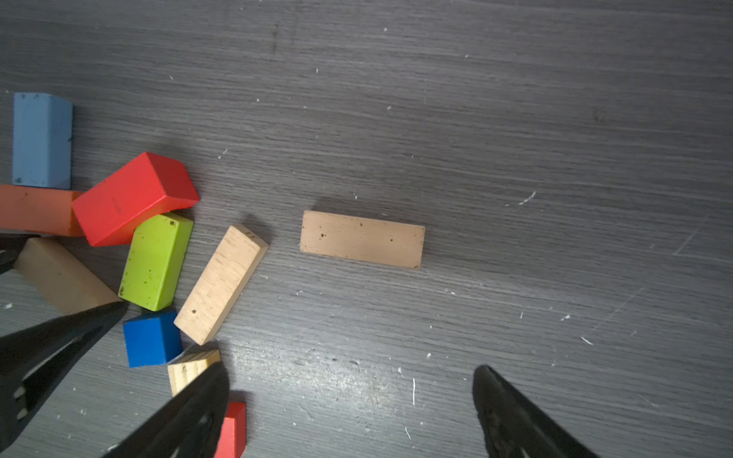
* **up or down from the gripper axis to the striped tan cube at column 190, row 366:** down
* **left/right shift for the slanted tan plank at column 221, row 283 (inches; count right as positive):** -3.3
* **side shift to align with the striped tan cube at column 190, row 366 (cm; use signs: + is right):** -10.6
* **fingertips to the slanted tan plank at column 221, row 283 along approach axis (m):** 0.073
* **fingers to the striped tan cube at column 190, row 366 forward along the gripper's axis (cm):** 5.3
